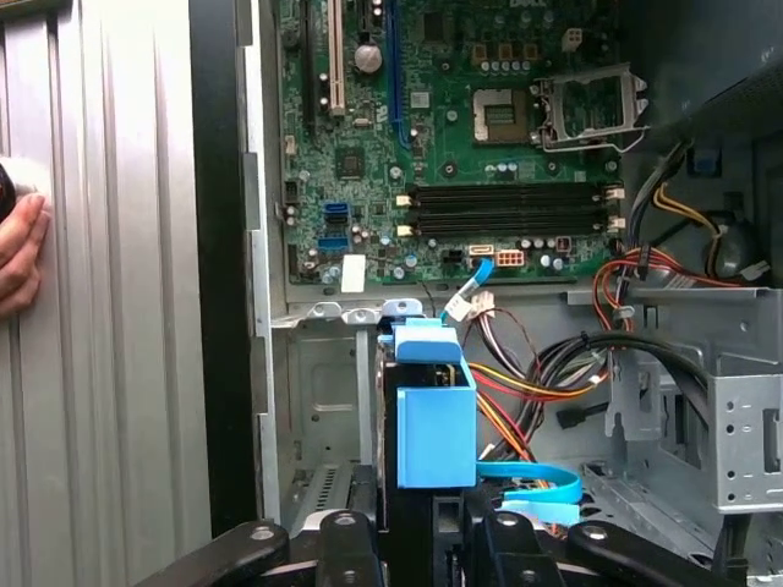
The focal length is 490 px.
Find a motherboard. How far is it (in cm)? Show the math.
Location: (455, 129)
Edge pixels: (284, 142), (622, 138)
Apparent size = √((622 − 284)² + (142 − 138)²) = 338 px
Actual size ≈ 23.6 cm
Depth = focal length × actual size ÷ apparent size = 490 × 23.6 ÷ 338 = 34.2 cm
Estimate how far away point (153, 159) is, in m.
0.362
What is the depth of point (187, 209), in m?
0.363
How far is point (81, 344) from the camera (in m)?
0.364
